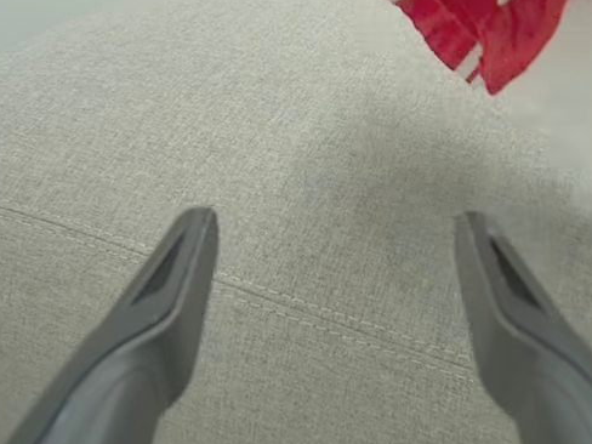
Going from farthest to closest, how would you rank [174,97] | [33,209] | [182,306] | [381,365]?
[174,97]
[33,209]
[381,365]
[182,306]

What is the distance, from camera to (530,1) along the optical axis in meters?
0.193

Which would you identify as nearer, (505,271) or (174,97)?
(505,271)

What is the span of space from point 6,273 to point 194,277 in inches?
10.27

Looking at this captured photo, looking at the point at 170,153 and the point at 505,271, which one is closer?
the point at 505,271

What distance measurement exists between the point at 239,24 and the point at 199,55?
0.190 feet

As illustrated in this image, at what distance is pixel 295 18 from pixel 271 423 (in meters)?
0.304

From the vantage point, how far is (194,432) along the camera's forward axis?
295 mm

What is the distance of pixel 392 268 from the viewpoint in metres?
0.275

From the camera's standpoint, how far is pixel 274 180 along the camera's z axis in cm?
31.0

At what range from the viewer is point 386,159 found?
32.0 centimetres

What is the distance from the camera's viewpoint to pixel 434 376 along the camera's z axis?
255 mm

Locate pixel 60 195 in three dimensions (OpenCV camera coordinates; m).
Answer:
(-0.123, -0.014, 0.315)

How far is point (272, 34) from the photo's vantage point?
0.428 metres

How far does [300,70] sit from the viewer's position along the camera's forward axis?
38.7 centimetres

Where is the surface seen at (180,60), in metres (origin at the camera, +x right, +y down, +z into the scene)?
(-0.076, -0.108, 0.394)

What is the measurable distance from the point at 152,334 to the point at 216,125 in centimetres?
27.1

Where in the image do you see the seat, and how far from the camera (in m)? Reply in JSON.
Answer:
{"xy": [269, 143], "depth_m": 0.328}
